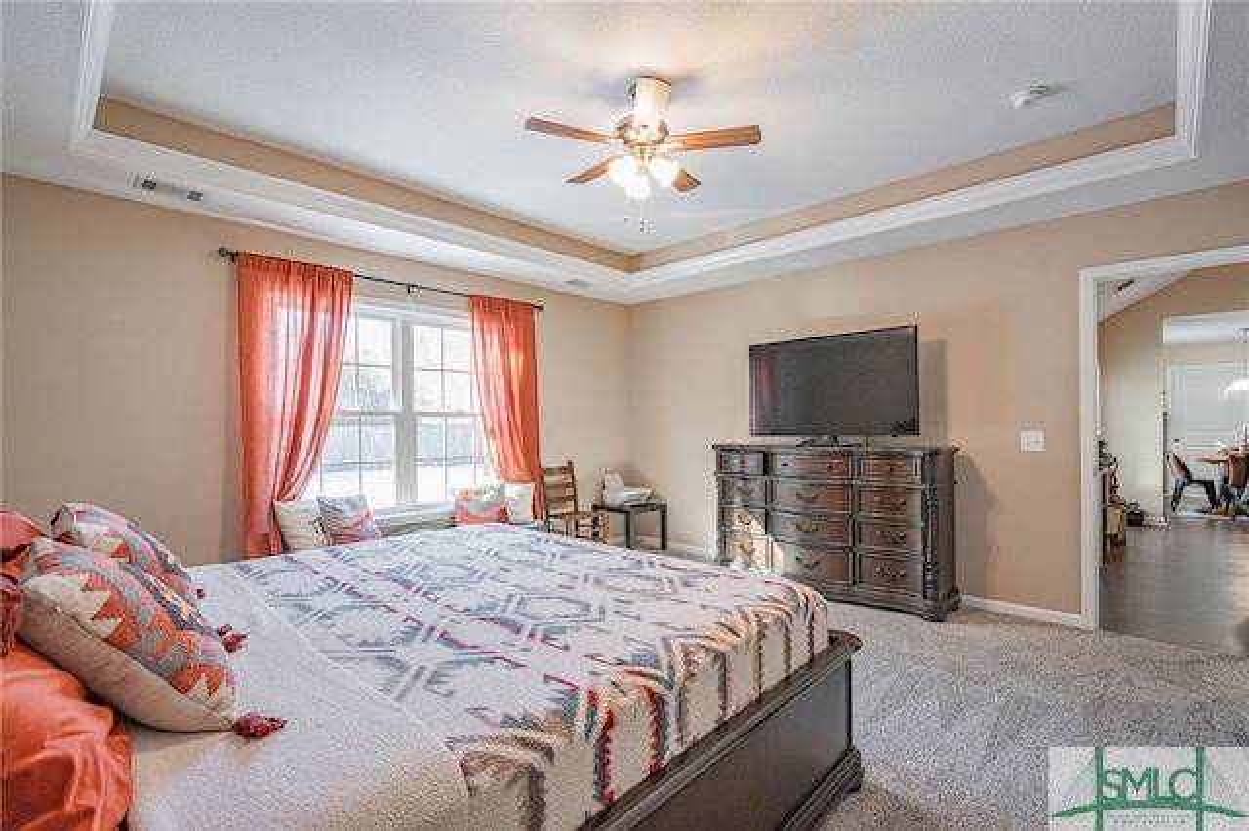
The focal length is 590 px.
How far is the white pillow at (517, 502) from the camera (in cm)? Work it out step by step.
Edge pixels: (519, 482), (519, 523)
True size ≈ 33.8 cm
Size in pixels = 523 − 482 = 41 px
Depth = focal length × true size ÷ size in pixels = 590 × 33.8 ÷ 41 = 486.4 cm
